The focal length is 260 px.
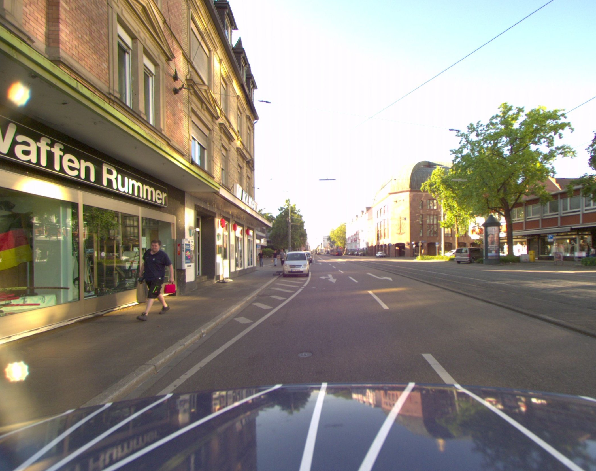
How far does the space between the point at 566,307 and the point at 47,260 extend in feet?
38.3

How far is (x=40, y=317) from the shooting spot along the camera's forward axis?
4898mm

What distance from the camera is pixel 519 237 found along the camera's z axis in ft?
113

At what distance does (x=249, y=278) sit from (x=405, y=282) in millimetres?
9174

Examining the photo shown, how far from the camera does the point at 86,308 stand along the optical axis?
5616mm

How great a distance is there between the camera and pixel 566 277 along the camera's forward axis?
12.8 metres

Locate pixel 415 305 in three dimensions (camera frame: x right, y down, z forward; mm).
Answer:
(3454, 2050, 7073)

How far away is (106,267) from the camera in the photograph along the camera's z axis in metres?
9.36

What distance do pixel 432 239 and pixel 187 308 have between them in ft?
207

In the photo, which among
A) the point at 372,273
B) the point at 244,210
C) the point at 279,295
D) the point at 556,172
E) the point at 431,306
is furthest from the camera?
the point at 556,172

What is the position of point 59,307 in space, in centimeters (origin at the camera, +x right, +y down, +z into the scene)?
(-450, 140, 536)

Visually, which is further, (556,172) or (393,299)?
(556,172)

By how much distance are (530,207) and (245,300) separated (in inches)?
1523

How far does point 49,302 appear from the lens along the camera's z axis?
5383mm

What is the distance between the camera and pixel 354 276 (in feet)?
52.9

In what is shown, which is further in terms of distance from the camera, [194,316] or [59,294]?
[194,316]

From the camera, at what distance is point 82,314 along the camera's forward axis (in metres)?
5.57

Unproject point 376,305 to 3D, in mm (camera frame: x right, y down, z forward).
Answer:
(2403, 2094, 7391)

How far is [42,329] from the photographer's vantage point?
15.6ft

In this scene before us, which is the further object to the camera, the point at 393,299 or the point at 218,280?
the point at 218,280

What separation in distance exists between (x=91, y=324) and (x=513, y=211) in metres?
44.0

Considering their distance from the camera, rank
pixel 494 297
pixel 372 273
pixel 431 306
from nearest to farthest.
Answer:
1. pixel 431 306
2. pixel 494 297
3. pixel 372 273

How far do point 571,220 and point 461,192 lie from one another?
37.1 feet
